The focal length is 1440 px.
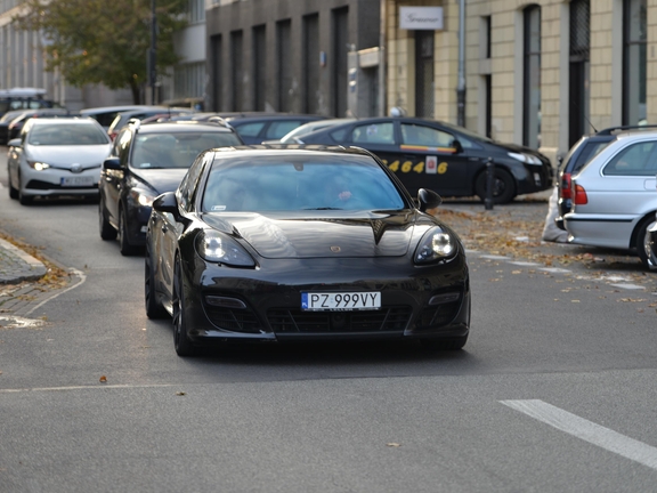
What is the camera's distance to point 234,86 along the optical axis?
62104mm

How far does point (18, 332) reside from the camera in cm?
1035

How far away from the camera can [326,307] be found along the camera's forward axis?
8547mm

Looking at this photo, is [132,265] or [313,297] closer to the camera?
[313,297]

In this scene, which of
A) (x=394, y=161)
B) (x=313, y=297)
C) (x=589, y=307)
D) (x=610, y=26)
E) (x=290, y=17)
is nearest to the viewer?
(x=313, y=297)

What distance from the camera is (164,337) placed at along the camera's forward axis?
10082mm

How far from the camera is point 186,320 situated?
8899 millimetres

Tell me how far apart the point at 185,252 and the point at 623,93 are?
23.5m

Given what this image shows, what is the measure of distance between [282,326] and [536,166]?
685 inches

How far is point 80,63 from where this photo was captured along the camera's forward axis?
69805 millimetres

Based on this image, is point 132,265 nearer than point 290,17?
Yes

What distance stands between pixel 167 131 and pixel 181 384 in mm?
10154

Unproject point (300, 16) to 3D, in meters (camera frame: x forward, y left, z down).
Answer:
(53.26, 1.04, -8.51)

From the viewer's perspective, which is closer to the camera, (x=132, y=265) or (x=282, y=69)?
(x=132, y=265)

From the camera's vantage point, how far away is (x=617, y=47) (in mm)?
31082

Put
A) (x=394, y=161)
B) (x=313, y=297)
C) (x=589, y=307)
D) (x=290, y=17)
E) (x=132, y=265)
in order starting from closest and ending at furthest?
1. (x=313, y=297)
2. (x=589, y=307)
3. (x=132, y=265)
4. (x=394, y=161)
5. (x=290, y=17)

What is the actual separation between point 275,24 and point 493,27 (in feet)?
68.6

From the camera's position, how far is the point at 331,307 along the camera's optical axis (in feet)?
28.0

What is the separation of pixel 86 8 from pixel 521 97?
3650cm

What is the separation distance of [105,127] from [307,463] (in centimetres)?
4018

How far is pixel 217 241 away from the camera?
351 inches

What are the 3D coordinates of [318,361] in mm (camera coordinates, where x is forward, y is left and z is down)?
(8907, 60, 710)

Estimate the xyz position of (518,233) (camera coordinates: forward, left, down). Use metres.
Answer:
(19.88, -2.63, -0.18)
